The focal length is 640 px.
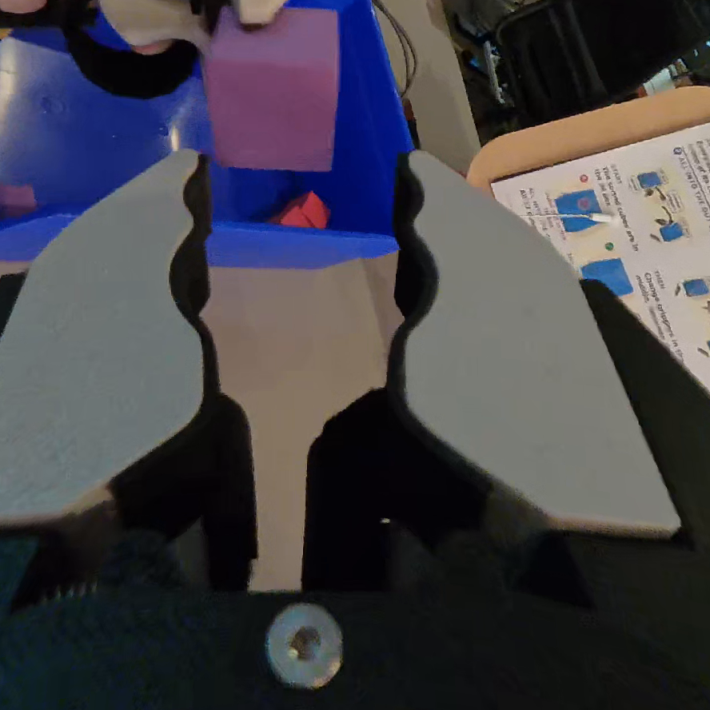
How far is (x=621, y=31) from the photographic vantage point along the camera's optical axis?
1.931m

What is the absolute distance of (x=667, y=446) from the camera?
3.04 inches

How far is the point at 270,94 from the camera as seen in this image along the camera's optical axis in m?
0.119

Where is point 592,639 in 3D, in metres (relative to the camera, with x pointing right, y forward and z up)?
(0.018, 0.059, -0.021)

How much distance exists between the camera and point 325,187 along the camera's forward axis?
1.588 feet

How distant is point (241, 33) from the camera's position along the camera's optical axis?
0.118 meters

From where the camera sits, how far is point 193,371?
0.262 ft

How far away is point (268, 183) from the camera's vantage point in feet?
1.538

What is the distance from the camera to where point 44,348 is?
0.080 meters

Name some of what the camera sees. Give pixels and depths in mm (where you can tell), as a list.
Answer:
- blue bin (4, 141)
- round wooden stool (608, 141): 515 mm
